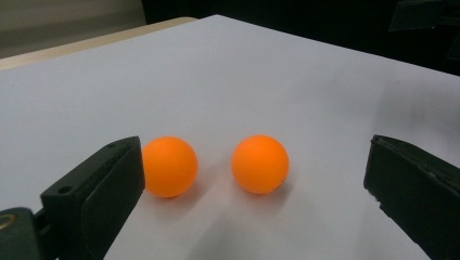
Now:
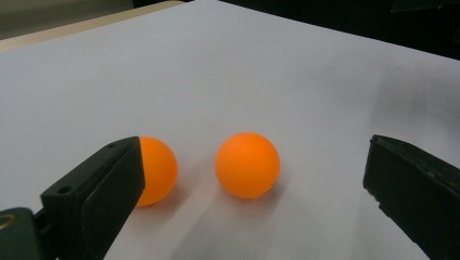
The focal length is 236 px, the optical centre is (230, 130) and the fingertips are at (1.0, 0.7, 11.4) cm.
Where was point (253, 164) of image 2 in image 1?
[265, 161]
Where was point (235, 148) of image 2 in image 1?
[250, 148]
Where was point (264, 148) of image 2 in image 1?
[274, 149]
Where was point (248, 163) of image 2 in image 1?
[261, 160]
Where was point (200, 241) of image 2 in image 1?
[217, 229]
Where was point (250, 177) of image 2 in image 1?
[262, 172]
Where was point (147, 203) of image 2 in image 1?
[169, 195]
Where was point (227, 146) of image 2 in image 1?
[241, 147]
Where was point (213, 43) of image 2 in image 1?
[224, 57]
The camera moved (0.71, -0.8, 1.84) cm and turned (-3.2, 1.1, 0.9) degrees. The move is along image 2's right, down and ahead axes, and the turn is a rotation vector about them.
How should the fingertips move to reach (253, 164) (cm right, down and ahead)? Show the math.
In image 1: (265, 161)
Lens distortion: small
Without the rotation = (265, 161) rotated by (3.2, -1.1, -0.9) degrees = (261, 147)
Parallax in y = 147 - 164 = -17 px
Pixels from centre = 147 - 130 = 17 px
Depth = (focal length · move down - pixels from centre · move ahead) / parallax = (236 · (-0.8) - 17 · 1.84) / (-17) = (-188.8 - 31.28) / (-17) = -220.08 / (-17) = 12.9 cm
Right of the camera = (x - centre x) · depth / focal length = (253 - 230) · 12.9 / 236 = 1.3 cm
Down from the camera = (y - centre y) · depth / focal length = (164 - 130) · 12.9 / 236 = 1.9 cm
Offset = (right, down, depth) - fingertips = (1.3, 1.9, 12.9) - (1.0, 0.7, 11.4) = (0.3, 1.2, 1.5) cm
Is that point where the fingertips would close? maybe
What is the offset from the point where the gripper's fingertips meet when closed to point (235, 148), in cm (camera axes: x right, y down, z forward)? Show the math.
In image 1: (250, 148)
Lens distortion: small
Without the rotation = (250, 148) rotated by (3.2, -1.1, -0.9) degrees = (246, 134)
Parallax in y = 134 - 148 = -14 px
Pixels from centre = 134 - 130 = 4 px
Depth = (focal length · move down - pixels from centre · move ahead) / parallax = (236 · (-0.8) - 4 · 1.84) / (-14) = (-188.8 - 7.36) / (-14) = -196.16 / (-14) = 14.0 cm
Right of the camera = (x - centre x) · depth / focal length = (235 - 230) · 14.0 / 236 = 0.3 cm
Down from the camera = (y - centre y) · depth / focal length = (148 - 130) · 14.0 / 236 = 1.1 cm
Offset = (right, down, depth) - fingertips = (0.3, 1.1, 14.0) - (1.0, 0.7, 11.4) = (-0.7, 0.4, 2.6) cm
Is that point where the fingertips would close? no
